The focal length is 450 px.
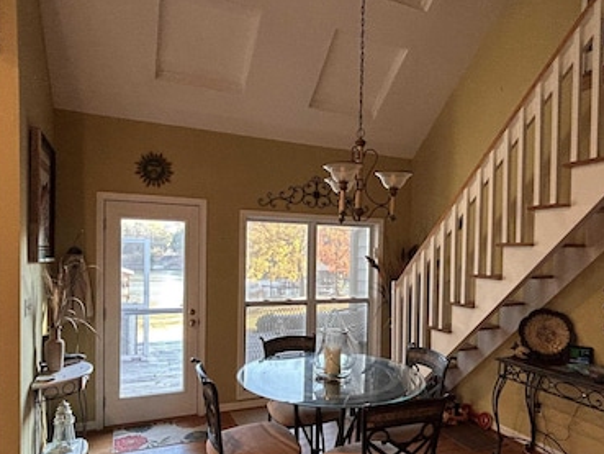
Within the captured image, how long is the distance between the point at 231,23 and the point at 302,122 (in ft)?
3.64

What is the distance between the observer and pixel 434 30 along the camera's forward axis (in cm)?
408

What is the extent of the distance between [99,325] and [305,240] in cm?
210

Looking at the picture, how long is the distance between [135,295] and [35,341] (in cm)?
120

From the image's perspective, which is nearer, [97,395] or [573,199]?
[573,199]

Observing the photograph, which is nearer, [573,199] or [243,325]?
[573,199]

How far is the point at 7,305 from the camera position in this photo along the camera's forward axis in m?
2.47

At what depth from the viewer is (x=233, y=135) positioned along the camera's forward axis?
4478 mm

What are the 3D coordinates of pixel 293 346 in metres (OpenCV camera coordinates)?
(-0.05, 0.89, 3.26)

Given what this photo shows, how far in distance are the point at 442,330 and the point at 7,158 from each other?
3.03 m

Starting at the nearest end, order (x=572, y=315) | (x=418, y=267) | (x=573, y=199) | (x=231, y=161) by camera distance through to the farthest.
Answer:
(x=573, y=199), (x=572, y=315), (x=418, y=267), (x=231, y=161)

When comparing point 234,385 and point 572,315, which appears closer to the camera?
point 572,315

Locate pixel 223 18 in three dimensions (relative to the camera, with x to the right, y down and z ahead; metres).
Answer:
(-0.60, -1.60, 3.75)

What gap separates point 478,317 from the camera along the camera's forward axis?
3.08 m

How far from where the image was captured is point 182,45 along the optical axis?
12.7 ft

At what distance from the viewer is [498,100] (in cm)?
408

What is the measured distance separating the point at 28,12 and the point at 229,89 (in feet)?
5.22

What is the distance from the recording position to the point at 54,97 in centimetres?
386

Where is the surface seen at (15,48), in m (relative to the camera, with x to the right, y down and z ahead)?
(-1.50, -0.92, 2.56)

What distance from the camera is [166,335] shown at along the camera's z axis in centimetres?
417

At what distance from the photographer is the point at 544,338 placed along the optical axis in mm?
3196

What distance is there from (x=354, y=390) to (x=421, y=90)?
3.29 m

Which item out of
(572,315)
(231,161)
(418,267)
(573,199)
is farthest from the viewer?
(231,161)
